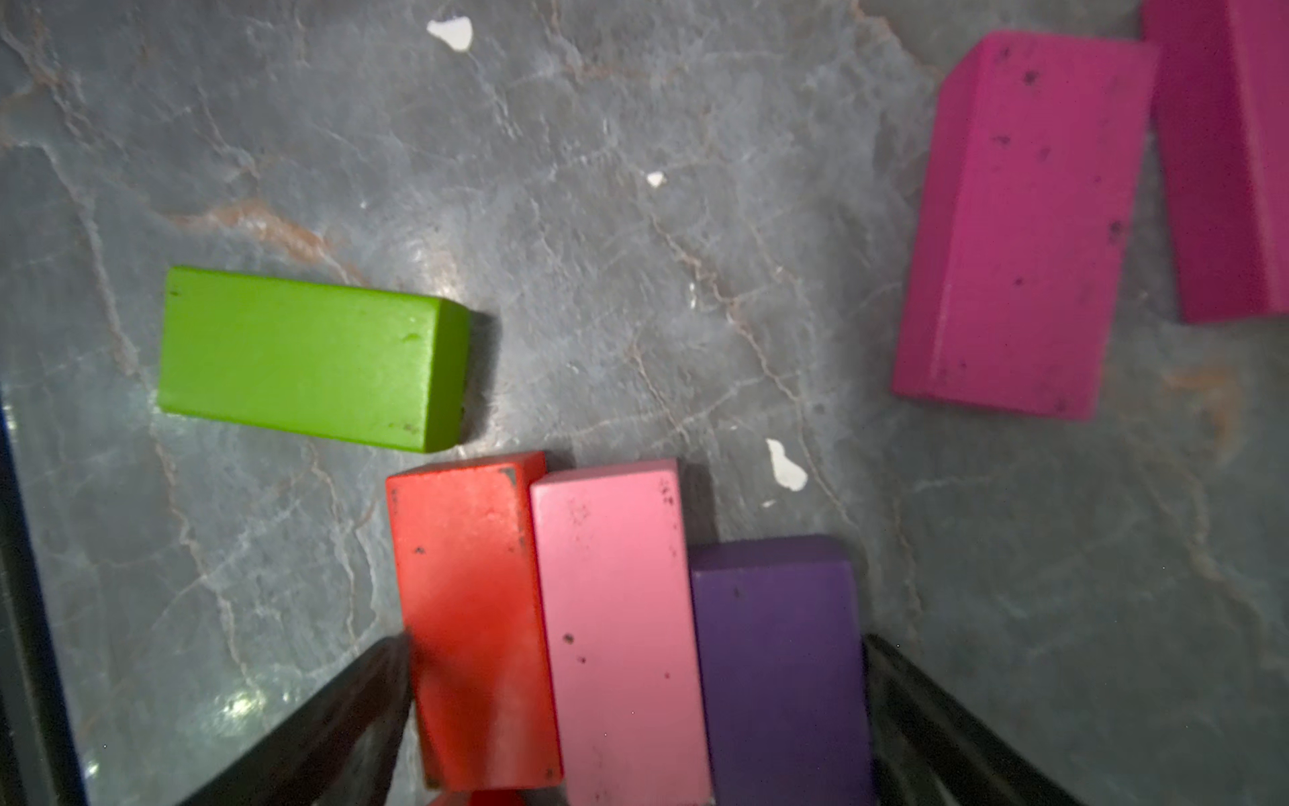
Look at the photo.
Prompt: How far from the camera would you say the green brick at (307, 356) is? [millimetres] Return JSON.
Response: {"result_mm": 91}

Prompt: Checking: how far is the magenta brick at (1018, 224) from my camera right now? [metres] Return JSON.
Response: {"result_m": 0.079}

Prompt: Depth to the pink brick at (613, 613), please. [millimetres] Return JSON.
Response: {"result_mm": 85}

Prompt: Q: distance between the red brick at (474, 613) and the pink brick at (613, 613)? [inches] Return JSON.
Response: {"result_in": 1.1}

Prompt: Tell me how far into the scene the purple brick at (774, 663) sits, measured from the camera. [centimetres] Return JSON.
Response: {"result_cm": 8.4}

